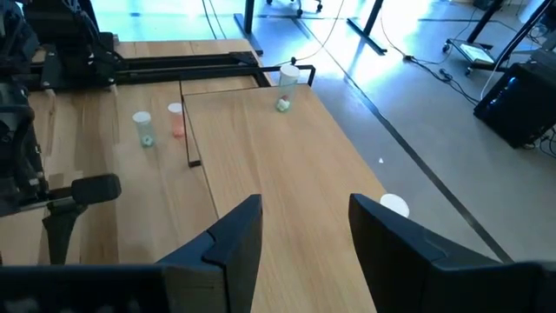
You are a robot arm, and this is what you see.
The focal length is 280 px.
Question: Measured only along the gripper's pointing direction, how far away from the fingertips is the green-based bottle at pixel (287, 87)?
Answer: 29.7 centimetres

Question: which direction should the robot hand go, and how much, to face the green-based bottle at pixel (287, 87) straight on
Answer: left: 0.7 centimetres, up: 1.0 centimetres

